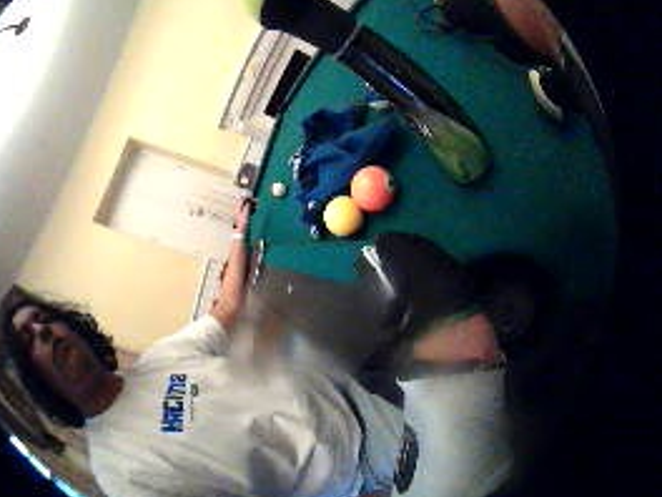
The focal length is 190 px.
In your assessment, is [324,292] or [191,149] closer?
[324,292]

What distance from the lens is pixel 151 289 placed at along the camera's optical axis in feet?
6.065

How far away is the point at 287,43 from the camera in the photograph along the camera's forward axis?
5.909ft

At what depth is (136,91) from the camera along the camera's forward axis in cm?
134.4

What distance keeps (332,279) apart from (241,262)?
42.5cm

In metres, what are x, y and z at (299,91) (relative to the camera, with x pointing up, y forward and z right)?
(1.047, 1.033, -0.163)

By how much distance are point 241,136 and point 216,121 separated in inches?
19.07

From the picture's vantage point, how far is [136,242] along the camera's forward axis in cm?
190.9

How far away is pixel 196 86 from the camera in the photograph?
1.792 metres

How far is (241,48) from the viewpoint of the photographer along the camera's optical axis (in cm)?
169.1

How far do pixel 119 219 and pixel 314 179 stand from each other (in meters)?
3.525

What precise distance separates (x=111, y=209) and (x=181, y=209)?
1245mm

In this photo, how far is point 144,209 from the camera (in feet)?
6.885

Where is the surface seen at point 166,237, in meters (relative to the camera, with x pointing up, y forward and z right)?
(0.098, 2.291, -2.474)

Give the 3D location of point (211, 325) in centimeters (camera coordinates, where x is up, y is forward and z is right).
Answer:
(-19.7, 40.1, -27.6)

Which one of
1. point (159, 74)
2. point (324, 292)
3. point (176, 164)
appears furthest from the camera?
point (176, 164)

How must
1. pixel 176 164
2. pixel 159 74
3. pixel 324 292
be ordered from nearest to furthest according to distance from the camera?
1. pixel 324 292
2. pixel 159 74
3. pixel 176 164

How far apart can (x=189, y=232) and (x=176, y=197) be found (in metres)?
0.656

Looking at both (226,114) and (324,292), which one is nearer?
(324,292)

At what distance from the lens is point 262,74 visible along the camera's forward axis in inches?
78.74

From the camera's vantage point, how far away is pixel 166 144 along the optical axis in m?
2.071

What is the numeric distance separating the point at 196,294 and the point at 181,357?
97.78 inches
